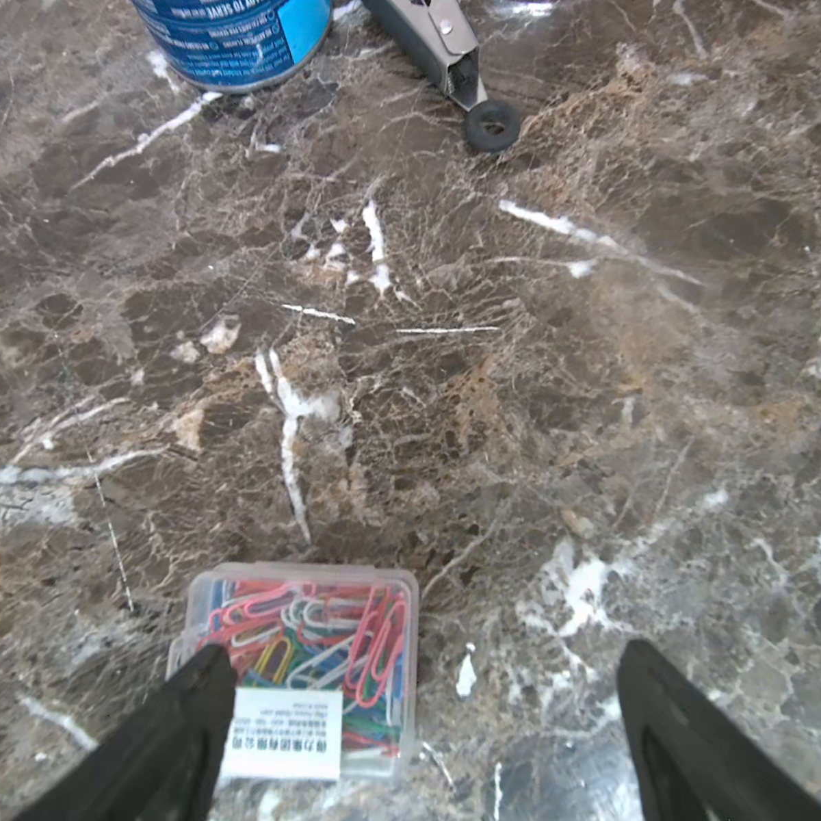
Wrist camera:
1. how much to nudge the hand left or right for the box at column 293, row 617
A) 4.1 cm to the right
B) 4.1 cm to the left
B) 4.1 cm to the left
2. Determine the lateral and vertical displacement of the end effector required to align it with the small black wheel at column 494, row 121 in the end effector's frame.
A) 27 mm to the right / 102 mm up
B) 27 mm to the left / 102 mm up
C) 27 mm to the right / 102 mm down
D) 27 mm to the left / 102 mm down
A) 27 mm to the right / 102 mm up
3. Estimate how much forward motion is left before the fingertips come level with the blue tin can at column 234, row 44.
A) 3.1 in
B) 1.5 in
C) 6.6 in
C) 6.6 in
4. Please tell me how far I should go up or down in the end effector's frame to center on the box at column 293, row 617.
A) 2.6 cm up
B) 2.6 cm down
B) 2.6 cm down
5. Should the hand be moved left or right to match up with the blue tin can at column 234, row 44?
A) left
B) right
A) left
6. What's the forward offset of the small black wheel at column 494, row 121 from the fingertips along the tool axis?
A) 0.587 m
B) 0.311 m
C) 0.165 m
C) 0.165 m
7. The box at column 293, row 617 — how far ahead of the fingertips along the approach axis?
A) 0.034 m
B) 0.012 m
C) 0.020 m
A) 0.034 m
